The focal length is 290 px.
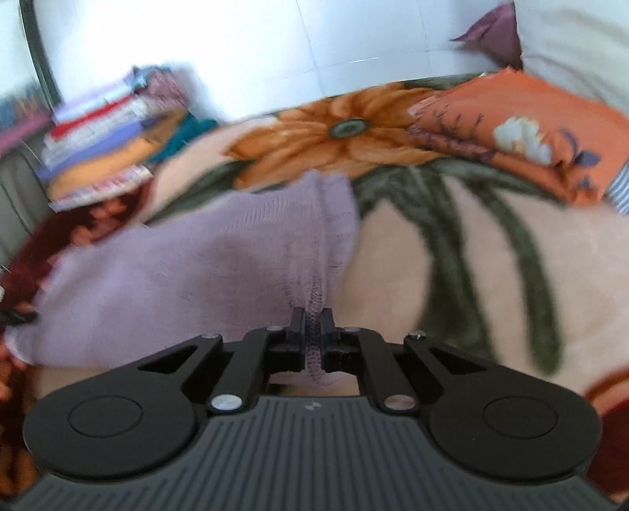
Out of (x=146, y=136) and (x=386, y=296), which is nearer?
(x=386, y=296)

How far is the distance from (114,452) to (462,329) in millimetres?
197

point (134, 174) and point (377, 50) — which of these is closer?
point (134, 174)

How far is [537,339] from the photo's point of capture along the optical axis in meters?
0.151

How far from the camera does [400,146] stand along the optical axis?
437 mm

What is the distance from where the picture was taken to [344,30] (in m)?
0.656

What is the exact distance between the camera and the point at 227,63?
2.313 ft

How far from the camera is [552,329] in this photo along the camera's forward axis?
0.494 feet

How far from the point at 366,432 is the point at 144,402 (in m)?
0.048

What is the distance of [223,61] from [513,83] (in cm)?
74.3

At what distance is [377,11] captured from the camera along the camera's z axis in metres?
0.613

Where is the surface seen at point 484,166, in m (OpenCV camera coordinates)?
(0.198, -0.093, 0.293)

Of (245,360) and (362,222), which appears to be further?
(362,222)

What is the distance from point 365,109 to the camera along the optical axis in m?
0.567

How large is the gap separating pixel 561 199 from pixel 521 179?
5.3cm

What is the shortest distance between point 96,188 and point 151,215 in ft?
1.088

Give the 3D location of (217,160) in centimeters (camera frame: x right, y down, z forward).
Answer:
(-20.9, -18.6, 59.0)

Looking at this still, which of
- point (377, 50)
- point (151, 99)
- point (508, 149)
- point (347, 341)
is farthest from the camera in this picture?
point (377, 50)

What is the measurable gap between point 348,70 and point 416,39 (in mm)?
234

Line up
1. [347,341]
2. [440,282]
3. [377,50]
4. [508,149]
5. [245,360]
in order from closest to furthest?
[245,360] → [347,341] → [440,282] → [508,149] → [377,50]

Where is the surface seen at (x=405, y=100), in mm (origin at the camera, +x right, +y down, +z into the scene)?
(192, -311, 551)

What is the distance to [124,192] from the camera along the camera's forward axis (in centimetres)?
62.2

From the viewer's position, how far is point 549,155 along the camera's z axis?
0.677 ft
